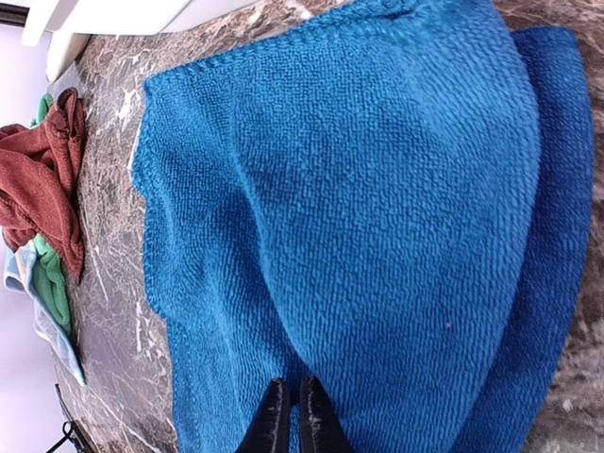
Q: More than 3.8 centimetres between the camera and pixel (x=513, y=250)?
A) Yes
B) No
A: A
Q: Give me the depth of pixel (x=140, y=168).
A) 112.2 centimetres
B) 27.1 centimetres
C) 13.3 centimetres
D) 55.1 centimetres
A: C
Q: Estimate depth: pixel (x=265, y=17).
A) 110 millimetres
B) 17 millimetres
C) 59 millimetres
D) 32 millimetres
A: A
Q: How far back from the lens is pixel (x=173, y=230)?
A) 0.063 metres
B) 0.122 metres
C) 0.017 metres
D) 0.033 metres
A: B
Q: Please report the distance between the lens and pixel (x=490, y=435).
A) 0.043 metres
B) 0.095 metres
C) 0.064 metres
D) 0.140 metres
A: C
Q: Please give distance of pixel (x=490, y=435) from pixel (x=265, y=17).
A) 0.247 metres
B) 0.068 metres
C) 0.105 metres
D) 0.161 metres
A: D
